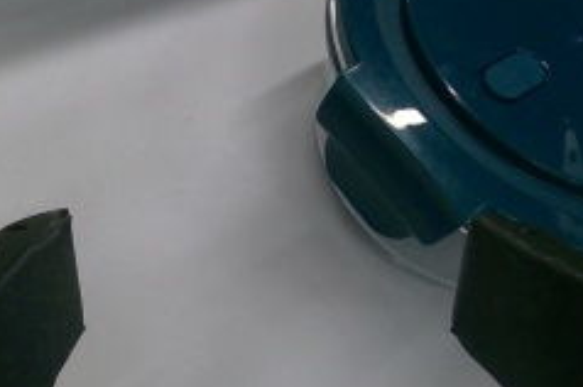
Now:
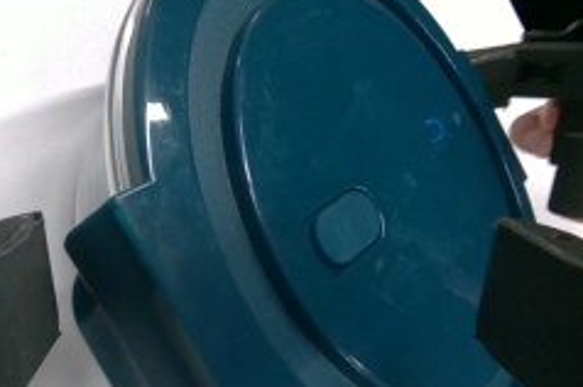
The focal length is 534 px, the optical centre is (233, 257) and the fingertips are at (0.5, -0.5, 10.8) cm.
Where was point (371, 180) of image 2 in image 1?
[532, 44]
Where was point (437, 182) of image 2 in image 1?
out of view
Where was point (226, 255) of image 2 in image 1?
[419, 100]
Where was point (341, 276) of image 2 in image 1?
[513, 107]
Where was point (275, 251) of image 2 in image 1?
[460, 97]
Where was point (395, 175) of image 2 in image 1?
[558, 37]
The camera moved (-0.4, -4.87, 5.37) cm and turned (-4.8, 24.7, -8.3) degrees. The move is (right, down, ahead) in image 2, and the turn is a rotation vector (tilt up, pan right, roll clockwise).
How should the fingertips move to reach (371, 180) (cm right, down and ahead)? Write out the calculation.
Same point in image 1: (532, 44)
Lens distortion: small
With the camera's turn undone = (532, 44) rotated by (4.8, -24.7, 8.3) degrees = (307, 49)
Shift in y = 49 - 180 = -131 px
Pixels from centre = 49 - 257 = -208 px
Depth = (focal length · move down - pixels from centre · move ahead) / shift = (534 · (-4.87) - (-208) · 5.37) / (-131) = (-2600.58 - (-1116.96)) / (-131) = -1483.62 / (-131) = 11.3 cm
Right of the camera = (x - centre x) · depth / focal length = (371 - 233) · 11.3 / 534 = 2.9 cm
Down from the camera = (y - centre y) · depth / focal length = (180 - 257) · 11.3 / 534 = -1.6 cm
From the fingertips = (right, down, depth) - fingertips = (2.9, -1.6, 11.3) - (0.5, -0.5, 10.8) = (2.4, -1.1, 0.5) cm
Between the fingers? maybe
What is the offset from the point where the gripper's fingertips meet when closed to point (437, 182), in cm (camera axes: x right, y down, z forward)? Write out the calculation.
Same point in image 1: out of view, so can't triangulate
Depth by eye ≈ 13.9 cm
Right of the camera = (x - centre x) · depth / focal length = (437 - 233) · 13.9 / 534 = 5.3 cm
Down from the camera = (y - centre y) · depth / focal length = (182 - 257) · 13.9 / 534 = -2.0 cm
From the fingertips = (right, down, depth) - fingertips = (5.3, -2.0, 13.9) - (0.5, -0.5, 10.8) = (4.8, -1.5, 3.1) cm
Between the fingers? no
